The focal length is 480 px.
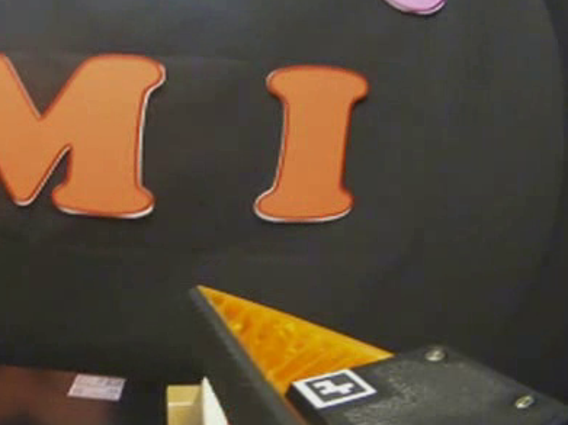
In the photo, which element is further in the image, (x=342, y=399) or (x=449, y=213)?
(x=449, y=213)

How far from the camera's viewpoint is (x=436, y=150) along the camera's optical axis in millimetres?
923

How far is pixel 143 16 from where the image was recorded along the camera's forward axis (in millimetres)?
728

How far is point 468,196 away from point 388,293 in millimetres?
275

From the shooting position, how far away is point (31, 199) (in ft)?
2.372

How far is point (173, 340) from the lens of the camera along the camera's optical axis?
2.743 feet

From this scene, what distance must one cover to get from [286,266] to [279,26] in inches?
18.96

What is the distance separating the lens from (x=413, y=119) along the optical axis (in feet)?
2.948

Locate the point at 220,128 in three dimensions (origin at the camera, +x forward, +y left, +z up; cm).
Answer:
(78.8, 10.6, 16.1)

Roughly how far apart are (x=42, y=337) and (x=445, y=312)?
824 millimetres

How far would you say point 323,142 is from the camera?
844 millimetres

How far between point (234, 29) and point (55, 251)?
54.6cm

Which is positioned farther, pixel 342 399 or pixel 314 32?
pixel 314 32

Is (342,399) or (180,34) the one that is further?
(180,34)

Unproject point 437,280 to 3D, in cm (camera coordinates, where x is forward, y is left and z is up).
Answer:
(97.3, -34.2, -17.0)

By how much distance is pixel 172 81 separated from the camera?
75.5cm

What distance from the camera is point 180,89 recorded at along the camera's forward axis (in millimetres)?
760

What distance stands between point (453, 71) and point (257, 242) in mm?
561

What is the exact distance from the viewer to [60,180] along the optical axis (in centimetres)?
73.0

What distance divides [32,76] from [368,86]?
2.009 feet

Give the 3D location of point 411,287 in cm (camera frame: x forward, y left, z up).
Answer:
(95.4, -27.6, -17.9)
